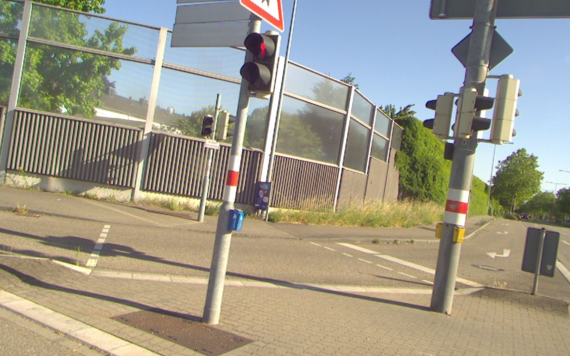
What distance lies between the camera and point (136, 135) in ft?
48.9

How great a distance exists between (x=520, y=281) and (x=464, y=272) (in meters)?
1.19

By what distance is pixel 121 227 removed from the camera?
37.5ft

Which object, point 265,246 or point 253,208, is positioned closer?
point 265,246

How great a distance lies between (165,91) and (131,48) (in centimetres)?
263

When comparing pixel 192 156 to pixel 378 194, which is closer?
pixel 192 156

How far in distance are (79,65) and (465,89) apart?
553 inches

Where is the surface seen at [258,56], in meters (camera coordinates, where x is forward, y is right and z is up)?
(4.74, -0.26, 1.13)

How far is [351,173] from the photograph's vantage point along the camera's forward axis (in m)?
20.6

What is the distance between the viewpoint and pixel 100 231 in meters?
10.0

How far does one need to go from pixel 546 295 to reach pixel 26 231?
1005 cm

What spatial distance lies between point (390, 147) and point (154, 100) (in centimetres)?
1602

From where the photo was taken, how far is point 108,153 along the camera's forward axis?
1477 cm

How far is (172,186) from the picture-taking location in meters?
15.4

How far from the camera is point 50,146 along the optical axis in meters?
14.5

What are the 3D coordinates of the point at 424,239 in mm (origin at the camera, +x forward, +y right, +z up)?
(17704, 4919, -2080)

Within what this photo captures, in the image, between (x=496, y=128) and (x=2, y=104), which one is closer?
(x=496, y=128)

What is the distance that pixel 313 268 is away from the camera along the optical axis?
30.4ft

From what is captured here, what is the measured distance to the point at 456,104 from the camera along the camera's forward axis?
7367mm

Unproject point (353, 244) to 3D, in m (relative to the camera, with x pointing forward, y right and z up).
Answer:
(14.54, 2.00, -1.86)

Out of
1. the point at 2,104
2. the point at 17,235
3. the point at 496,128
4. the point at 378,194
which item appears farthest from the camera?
the point at 378,194

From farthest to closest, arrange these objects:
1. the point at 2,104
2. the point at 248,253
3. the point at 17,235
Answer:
the point at 2,104
the point at 248,253
the point at 17,235

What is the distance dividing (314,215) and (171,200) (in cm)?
493
